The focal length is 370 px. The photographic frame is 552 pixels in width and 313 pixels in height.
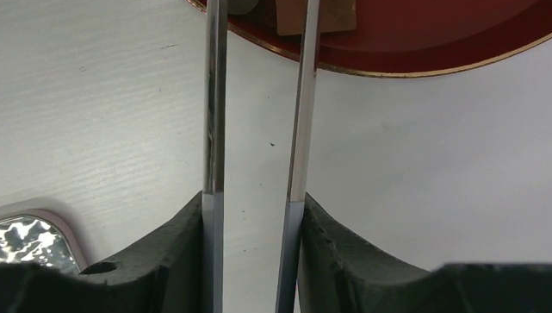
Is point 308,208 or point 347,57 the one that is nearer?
point 308,208

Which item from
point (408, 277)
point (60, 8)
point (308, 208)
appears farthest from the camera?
point (60, 8)

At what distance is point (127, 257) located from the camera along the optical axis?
80 mm

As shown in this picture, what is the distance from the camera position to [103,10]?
170 mm

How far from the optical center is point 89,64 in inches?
6.92

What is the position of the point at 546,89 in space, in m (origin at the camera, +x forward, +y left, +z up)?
(0.213, -0.150, 0.037)

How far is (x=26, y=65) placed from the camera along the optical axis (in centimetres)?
17.2

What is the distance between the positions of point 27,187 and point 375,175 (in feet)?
0.624

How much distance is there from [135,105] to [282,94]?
0.075m

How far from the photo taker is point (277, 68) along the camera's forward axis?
0.622ft

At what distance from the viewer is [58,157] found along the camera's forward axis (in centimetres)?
18.7

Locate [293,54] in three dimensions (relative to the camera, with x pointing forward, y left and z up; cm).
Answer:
(16.4, -0.7, 4.5)

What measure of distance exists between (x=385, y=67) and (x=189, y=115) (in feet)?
0.324

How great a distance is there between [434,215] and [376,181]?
1.75 inches

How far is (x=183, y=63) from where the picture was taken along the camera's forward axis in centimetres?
18.2

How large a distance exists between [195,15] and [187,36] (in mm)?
10

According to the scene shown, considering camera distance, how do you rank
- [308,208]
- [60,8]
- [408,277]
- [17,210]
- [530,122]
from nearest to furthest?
[408,277] → [308,208] → [60,8] → [17,210] → [530,122]

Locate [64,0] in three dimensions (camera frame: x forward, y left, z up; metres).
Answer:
(0.166, 0.098, 0.072)

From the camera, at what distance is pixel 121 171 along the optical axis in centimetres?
19.4

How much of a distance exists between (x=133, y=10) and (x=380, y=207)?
0.169 m

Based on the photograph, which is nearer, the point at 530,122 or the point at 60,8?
the point at 60,8

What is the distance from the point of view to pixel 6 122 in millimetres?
178
